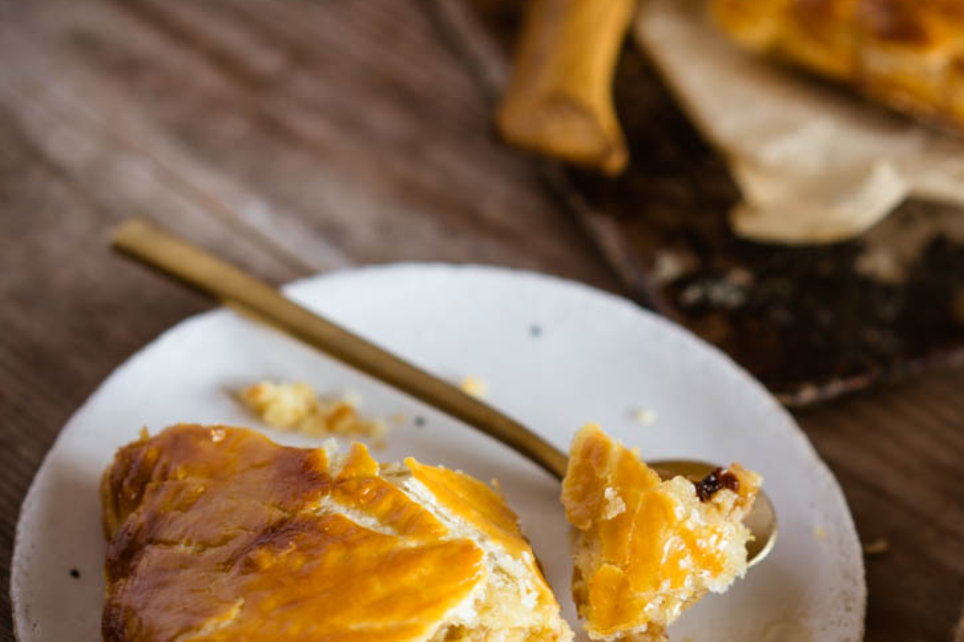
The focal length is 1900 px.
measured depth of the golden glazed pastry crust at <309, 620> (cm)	35
